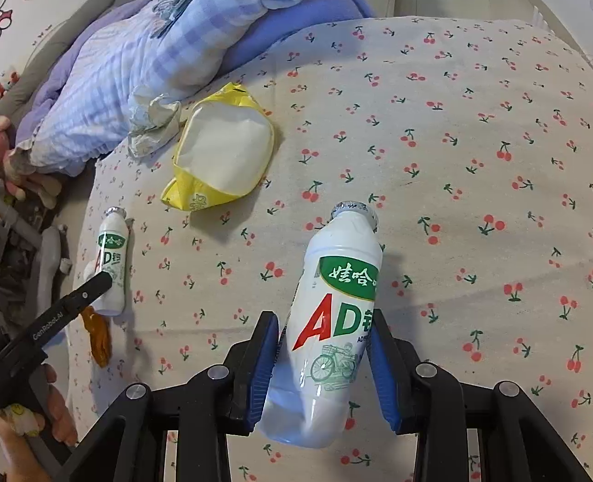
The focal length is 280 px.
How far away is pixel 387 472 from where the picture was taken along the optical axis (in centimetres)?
11.9

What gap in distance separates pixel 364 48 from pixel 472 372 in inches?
11.87

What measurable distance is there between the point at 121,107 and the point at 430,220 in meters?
0.570

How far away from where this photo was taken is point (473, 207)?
0.157m

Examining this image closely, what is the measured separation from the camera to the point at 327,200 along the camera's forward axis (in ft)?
0.653

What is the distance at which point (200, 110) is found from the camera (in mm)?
198

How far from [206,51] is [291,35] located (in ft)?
0.330

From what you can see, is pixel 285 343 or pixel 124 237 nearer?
pixel 285 343

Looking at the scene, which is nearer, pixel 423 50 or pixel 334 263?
pixel 334 263

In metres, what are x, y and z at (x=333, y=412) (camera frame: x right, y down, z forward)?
(0.012, 0.062, 0.088)

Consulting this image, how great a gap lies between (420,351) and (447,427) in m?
0.100

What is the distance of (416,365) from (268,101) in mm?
268

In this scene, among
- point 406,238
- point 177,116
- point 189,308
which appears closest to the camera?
point 406,238

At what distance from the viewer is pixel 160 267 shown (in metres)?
0.243

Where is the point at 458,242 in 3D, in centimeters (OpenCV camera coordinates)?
(9.9, 0.0, 15.4)

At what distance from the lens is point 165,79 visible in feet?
0.972

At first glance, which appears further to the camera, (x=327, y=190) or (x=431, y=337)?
(x=327, y=190)

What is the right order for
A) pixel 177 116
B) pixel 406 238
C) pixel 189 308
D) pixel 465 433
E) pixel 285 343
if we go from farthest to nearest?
pixel 177 116 > pixel 189 308 > pixel 406 238 > pixel 285 343 > pixel 465 433

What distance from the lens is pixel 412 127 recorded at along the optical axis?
19.4 cm

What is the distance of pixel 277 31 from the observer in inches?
10.50

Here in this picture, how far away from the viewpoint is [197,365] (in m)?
0.192

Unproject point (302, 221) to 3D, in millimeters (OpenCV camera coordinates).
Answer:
(4, -14, 199)

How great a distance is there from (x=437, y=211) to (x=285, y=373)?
13.6 centimetres
